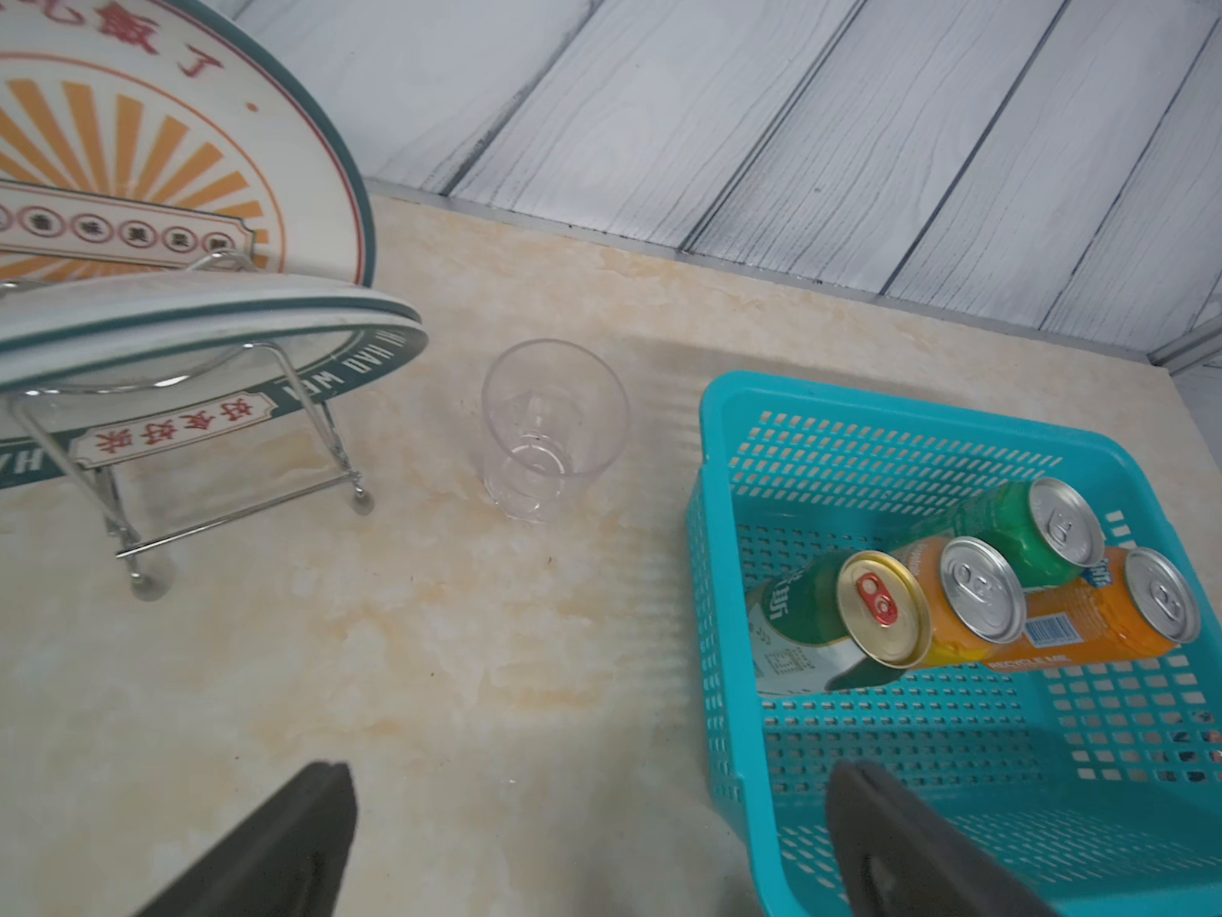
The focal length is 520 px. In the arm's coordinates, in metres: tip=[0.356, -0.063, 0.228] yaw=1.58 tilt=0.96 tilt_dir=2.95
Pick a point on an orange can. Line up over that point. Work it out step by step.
Orange can: at (1124, 614)
Where the gripper would land: (467, 762)
Offset right in the image ~ 0.357 m
Offset up in the image ~ 0.069 m
Image right, in the arm's axes = (cos(yaw), sin(yaw)) = (cos(1.58), sin(1.58)) = (-0.009, 1.000)
Image up, in the arm's axes = (-sin(yaw), cos(yaw)) = (-1.000, -0.009)
Move = offset right * image right + offset up * image up = 0.357 * (-0.009, 1.000) + 0.069 * (-1.000, -0.009) = (-0.072, 0.356) m
Target = tip + move = (0.356, -0.063) + (-0.072, 0.356) = (0.284, 0.293) m
Distance to move = sqrt((-0.072)**2 + 0.356**2) = 0.363 m
Lined up before the move (within 0.02 m)? 0.363 >= 0.02, so no
